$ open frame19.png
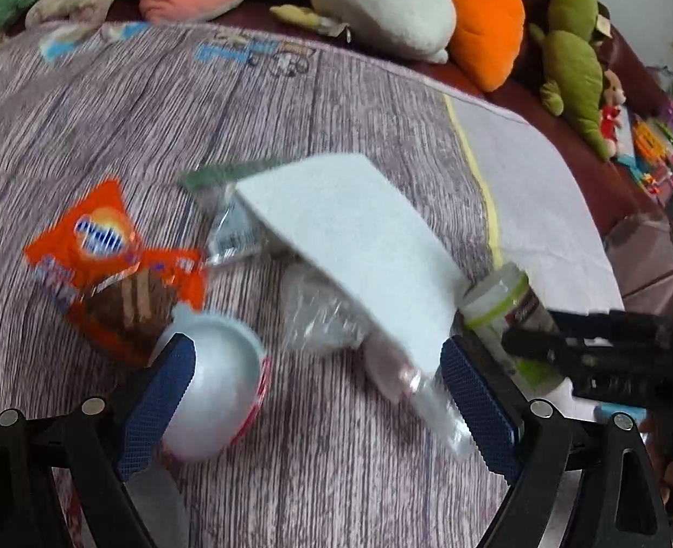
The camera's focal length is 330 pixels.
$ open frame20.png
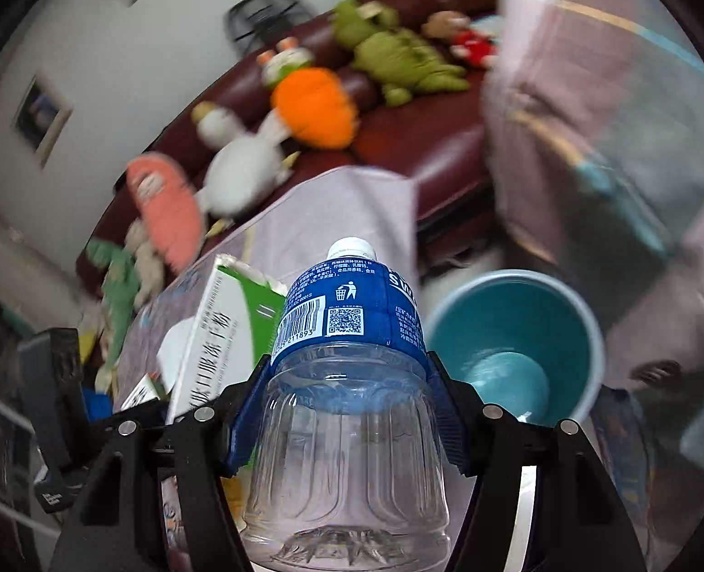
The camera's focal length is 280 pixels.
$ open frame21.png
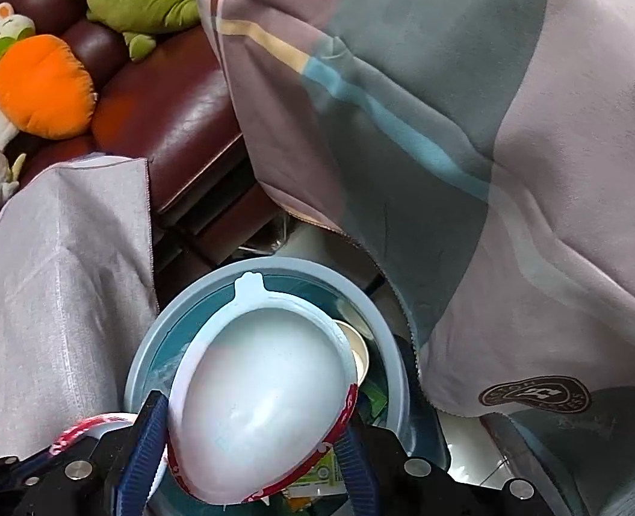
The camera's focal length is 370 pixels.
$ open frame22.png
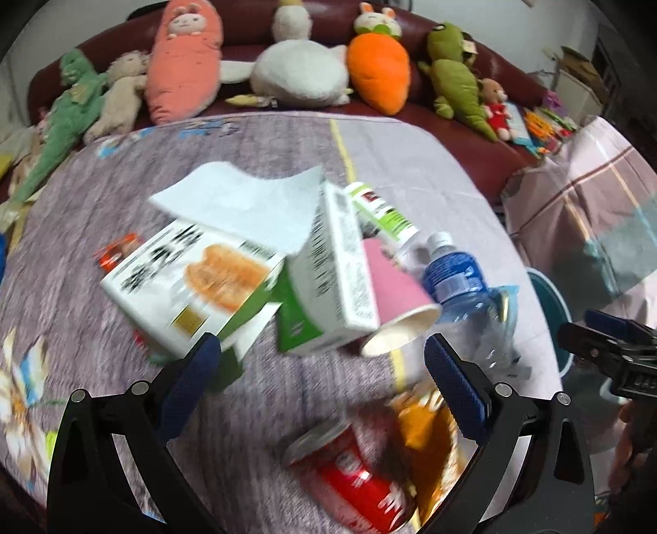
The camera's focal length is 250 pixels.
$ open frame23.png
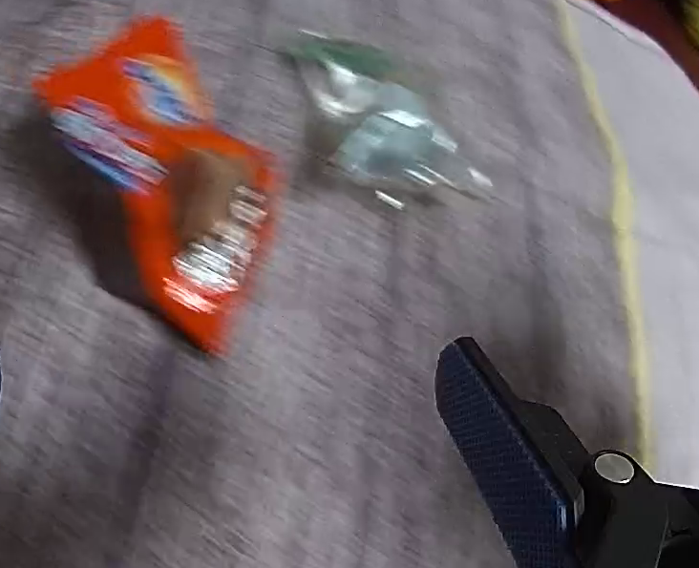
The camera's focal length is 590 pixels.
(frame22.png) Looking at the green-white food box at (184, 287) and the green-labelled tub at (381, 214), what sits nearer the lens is the green-white food box.
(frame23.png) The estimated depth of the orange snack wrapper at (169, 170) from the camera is 0.141 meters.
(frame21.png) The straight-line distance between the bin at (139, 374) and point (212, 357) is 0.220 meters.
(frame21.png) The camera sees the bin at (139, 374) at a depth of 0.280 meters.
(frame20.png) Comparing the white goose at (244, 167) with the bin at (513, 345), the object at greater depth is the white goose.
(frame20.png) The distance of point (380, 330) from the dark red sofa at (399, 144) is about 0.676 meters.
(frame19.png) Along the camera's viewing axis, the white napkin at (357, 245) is 0.163 meters out.
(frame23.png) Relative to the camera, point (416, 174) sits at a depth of 0.223 meters.
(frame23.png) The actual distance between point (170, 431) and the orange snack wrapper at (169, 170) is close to 0.079 meters.
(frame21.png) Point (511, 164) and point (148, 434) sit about 0.142 meters from each other.
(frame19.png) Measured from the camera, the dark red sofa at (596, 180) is 0.616 meters away.
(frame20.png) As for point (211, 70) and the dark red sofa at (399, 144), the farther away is point (211, 70).
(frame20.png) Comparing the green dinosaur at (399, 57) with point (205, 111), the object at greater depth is point (205, 111).
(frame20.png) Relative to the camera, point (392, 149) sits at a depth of 0.645 meters.
